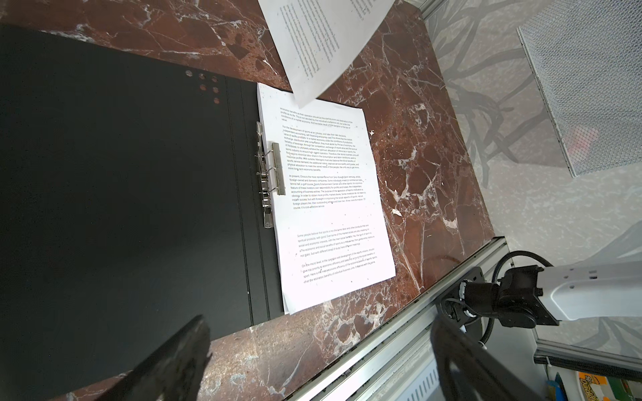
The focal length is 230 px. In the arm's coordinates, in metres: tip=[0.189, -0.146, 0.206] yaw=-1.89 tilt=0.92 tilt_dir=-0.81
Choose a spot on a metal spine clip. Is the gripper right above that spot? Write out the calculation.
Metal spine clip: at (261, 155)
Going straight down, the gripper lands at: (224, 297)
Offset right in the picture ≈ 0.027 m
Offset up in the picture ≈ 0.169 m
Picture right, in the arm's axes = (cos(yaw), sin(yaw)) = (cos(-1.89), sin(-1.89)) = (-0.314, -0.949)
Picture up, in the arm's axes = (-sin(yaw), cos(yaw)) = (0.949, -0.314)
Move = offset right * picture right + offset up * picture up = 0.027 * (-0.314, -0.949) + 0.169 * (0.949, -0.314) = (0.152, -0.079) m
Goal = tip + move = (0.189, -0.146) + (0.152, -0.079) = (0.341, -0.225) m
Length of the move = sqrt(0.152^2 + (-0.079)^2) = 0.171 m
Lined up (within 0.02 m)? 0.171 >= 0.02, so no
